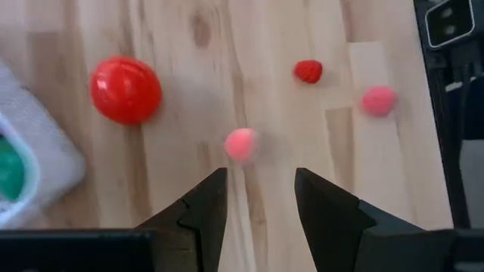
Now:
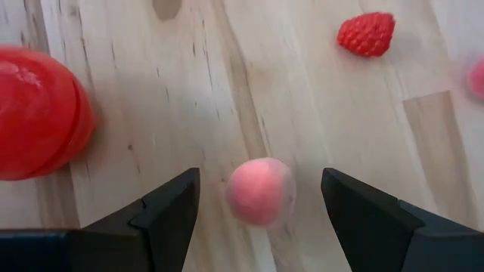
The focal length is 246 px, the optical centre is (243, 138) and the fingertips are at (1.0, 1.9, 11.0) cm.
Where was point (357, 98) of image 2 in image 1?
[300, 105]
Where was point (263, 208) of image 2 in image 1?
[244, 154]
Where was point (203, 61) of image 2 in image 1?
[218, 74]
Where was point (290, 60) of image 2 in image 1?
[266, 79]
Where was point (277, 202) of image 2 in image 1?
[251, 151]
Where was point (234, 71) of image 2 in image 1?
[235, 82]
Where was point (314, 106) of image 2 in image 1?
[277, 106]
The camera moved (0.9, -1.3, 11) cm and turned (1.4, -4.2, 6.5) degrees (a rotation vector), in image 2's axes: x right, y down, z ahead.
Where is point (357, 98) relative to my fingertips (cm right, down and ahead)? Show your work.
Same point in image 1: (300, 105)
Lens distortion: small
Corrected for the turn = (300, 105) rotated by (-1.4, 4.2, -6.5) degrees = (315, 103)
Disparity in x = 315 - 357 = -42 px
Pixels from centre = 315 - 243 = 72 px
Depth = (focal length * move right - pixels from centre * move ahead) / disparity = (246 * 0.9 - 72 * 11) / (-42) = (221.4 - 792) / (-42) = -570.6 / (-42) = 13.6 cm
Right of the camera = (x - centre x) * depth / focal length = (357 - 243) * 13.6 / 246 = 6.3 cm
Down from the camera = (y - centre y) * depth / focal length = (98 - 138) * 13.6 / 246 = -2.2 cm
From the fingertips = (right, down, depth) - fingertips = (6.3, -2.2, 13.6) - (1.0, 1.9, 11.0) = (5.3, -4.1, 2.6) cm
Between the fingers? no
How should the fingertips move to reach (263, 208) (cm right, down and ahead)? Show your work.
Same point in image 1: (244, 154)
Lens distortion: small
Corrected for the turn = (244, 154) rotated by (-1.4, 4.2, -6.5) degrees = (264, 159)
Disparity in y = 159 - 208 = -49 px
Pixels from centre = 159 - 138 = 21 px
Depth = (focal length * move down - pixels from centre * move ahead) / disparity = (246 * (-1.3) - 21 * 11) / (-49) = (-319.8 - 231) / (-49) = -550.8 / (-49) = 11.2 cm
Right of the camera = (x - centre x) * depth / focal length = (263 - 243) * 11.2 / 246 = 0.9 cm
Down from the camera = (y - centre y) * depth / focal length = (208 - 138) * 11.2 / 246 = 3.2 cm
From the fingertips = (right, down, depth) - fingertips = (0.9, 3.2, 11.2) - (1.0, 1.9, 11.0) = (-0.1, 1.3, 0.2) cm
Between the fingers? maybe
